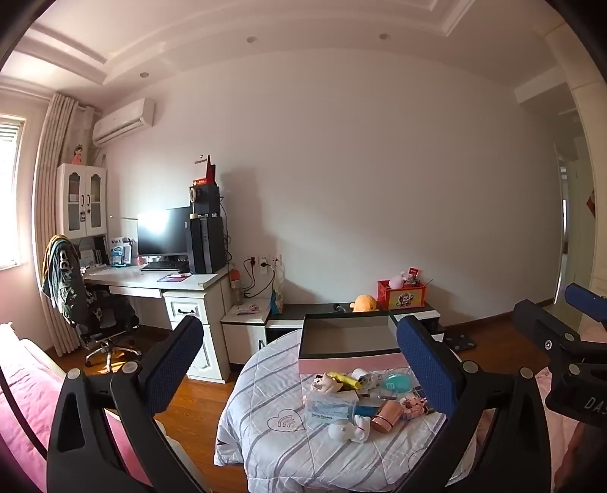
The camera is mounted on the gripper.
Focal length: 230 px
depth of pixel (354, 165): 1.64 m
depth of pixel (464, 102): 1.47 m
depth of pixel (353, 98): 1.56 m
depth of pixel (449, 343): 1.55 m
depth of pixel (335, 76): 1.54 m
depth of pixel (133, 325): 1.47 m
